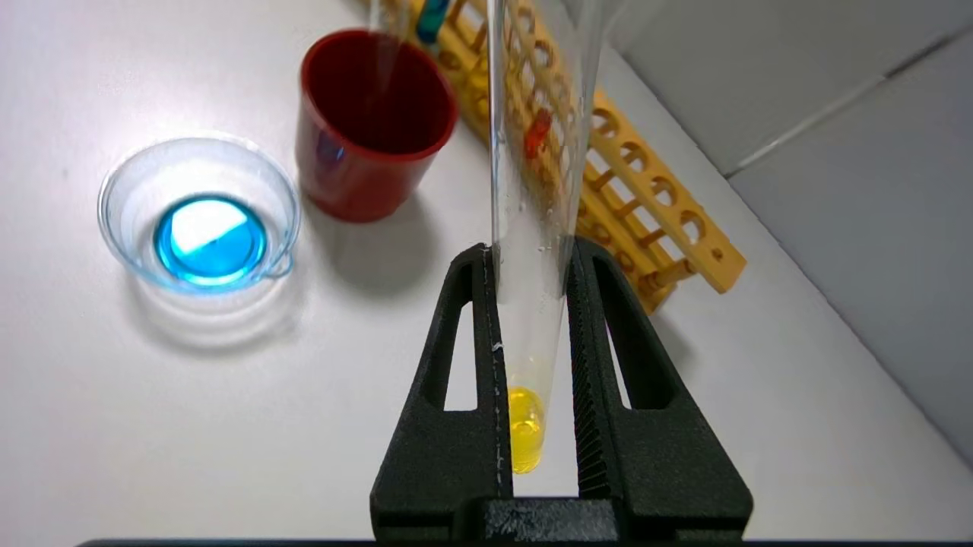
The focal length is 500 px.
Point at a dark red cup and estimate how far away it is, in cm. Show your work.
Location: (376, 124)
Edges: (371, 220), (382, 34)
Size in the image = √((382 − 371)² + (220 − 34)²) = 186 px
Physical size ≈ 10.5 cm
Depth = focal length × physical size ÷ size in the image = 500 × 10.5 ÷ 186 = 28.2 cm
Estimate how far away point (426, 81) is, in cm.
27.8
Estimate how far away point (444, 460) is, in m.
0.083
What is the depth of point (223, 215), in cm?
28.7
